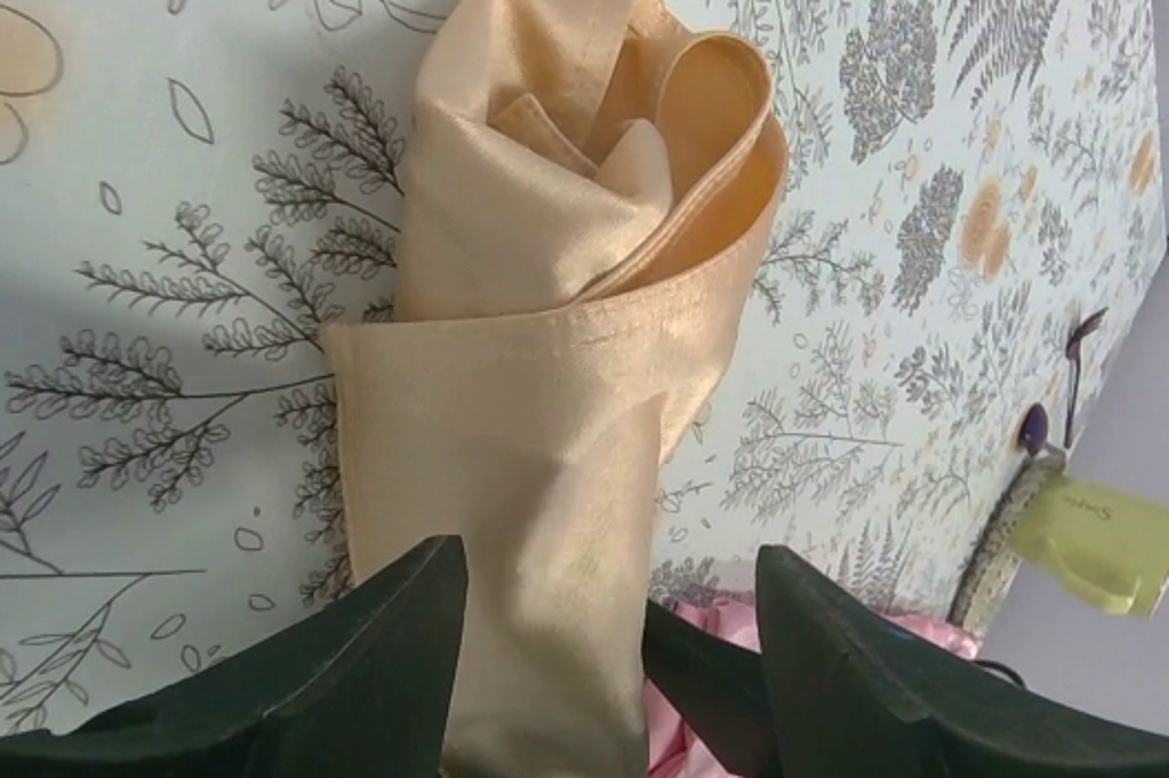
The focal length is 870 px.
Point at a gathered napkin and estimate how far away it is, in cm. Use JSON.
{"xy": [571, 215], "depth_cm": 14.3}
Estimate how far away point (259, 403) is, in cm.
15.6
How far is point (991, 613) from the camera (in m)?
0.777
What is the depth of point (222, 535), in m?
0.160
